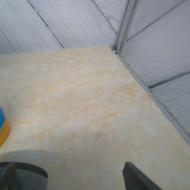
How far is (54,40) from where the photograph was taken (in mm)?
356

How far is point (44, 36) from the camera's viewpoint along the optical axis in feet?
1.107

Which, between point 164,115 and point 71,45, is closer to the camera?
point 164,115

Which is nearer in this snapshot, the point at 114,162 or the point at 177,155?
the point at 114,162

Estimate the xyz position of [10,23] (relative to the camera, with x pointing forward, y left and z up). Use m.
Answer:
(0.283, 0.245, 0.197)

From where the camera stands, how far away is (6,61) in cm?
27.0

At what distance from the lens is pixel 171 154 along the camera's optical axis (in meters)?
0.197

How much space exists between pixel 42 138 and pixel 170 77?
30.4 centimetres

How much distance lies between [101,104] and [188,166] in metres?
0.151

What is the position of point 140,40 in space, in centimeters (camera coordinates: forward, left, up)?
(36.9, -12.8, 14.7)

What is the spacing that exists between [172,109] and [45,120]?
10.80 inches

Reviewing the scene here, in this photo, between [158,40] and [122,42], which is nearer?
[158,40]

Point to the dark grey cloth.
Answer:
(26, 181)

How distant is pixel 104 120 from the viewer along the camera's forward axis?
209mm

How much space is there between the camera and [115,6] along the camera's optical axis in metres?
0.376

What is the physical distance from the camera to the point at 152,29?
1.118 feet

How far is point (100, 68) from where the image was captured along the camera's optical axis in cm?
31.5

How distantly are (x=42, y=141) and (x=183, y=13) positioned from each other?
36.3cm
